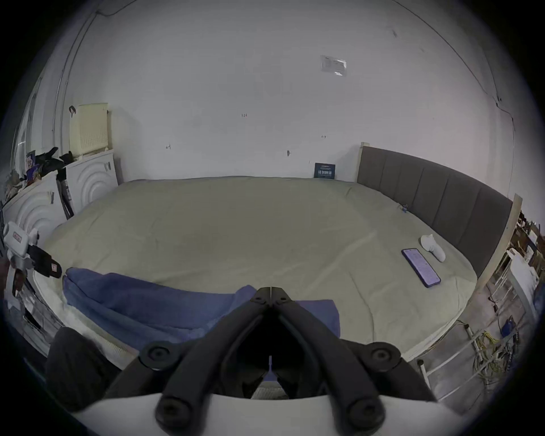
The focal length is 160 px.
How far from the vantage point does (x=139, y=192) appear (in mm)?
805

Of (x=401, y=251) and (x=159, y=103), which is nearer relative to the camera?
(x=401, y=251)

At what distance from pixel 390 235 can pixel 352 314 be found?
1.229ft

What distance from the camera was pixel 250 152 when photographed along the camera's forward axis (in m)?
1.133

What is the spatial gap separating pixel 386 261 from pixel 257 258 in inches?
14.27

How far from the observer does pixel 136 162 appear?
3.502 feet

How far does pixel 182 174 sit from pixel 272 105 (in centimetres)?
88.6

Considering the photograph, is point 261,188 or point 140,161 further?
point 140,161

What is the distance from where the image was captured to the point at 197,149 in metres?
1.089

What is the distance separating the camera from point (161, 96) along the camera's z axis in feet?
2.782

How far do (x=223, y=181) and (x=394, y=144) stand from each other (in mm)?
1504

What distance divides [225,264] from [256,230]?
6.55 inches

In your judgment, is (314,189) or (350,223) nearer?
(350,223)

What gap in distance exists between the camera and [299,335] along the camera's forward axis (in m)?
0.059

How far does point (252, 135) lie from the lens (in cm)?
107.9

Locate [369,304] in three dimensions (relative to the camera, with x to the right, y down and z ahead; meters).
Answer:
(0.201, 0.178, 0.265)

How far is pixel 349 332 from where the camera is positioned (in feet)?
0.718

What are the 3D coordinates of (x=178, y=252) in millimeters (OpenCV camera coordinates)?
(-251, 91, 378)

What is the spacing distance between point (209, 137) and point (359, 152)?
3.890 ft

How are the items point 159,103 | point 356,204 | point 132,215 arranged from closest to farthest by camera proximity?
point 132,215, point 356,204, point 159,103

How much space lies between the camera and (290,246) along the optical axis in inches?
17.10

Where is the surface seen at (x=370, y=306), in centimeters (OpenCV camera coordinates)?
(20.2, 18.1, 26.1)

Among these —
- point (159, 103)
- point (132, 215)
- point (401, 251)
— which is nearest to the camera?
point (401, 251)
